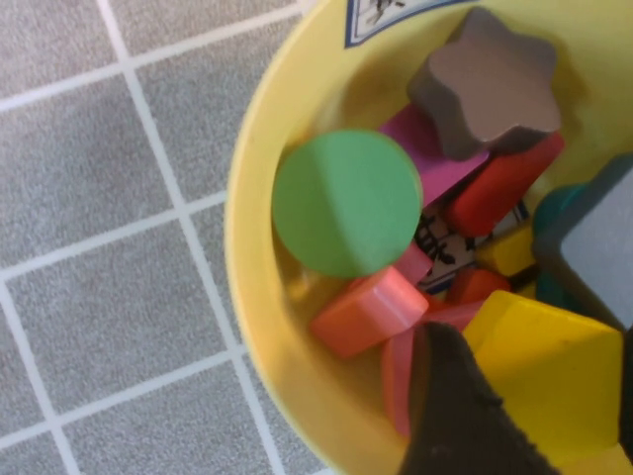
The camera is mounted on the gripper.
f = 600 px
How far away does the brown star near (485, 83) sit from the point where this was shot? 13.3 centimeters
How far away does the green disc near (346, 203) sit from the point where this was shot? 13.1 centimeters
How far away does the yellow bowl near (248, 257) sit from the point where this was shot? 11.7 centimeters
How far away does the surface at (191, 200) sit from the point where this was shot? 15.3 centimeters
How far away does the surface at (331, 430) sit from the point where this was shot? 11.7 centimeters
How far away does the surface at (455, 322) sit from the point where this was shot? 13.3 centimeters
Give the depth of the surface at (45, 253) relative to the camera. 14.9 centimeters
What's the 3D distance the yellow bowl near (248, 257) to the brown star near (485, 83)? 6.5 centimeters
